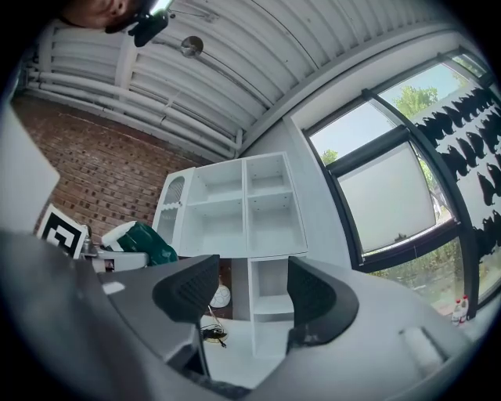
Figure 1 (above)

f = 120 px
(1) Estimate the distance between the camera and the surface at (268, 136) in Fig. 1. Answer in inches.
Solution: approx. 54 inches
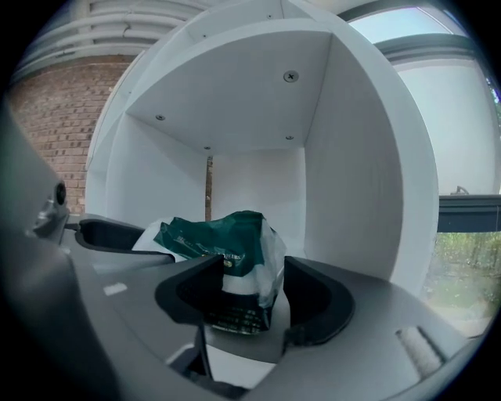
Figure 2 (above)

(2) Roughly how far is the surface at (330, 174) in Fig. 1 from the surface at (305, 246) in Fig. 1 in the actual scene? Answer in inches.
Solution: approx. 30 inches
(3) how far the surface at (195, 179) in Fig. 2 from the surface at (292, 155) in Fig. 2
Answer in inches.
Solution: approx. 9 inches
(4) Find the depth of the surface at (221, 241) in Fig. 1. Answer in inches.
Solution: approx. 32 inches
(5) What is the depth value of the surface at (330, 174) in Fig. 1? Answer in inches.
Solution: approx. 37 inches
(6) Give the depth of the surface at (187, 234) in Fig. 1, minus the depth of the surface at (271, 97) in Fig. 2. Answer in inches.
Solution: 22 inches
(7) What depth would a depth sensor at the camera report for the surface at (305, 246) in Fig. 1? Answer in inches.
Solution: approx. 19 inches
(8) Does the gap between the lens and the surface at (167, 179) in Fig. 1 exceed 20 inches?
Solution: yes
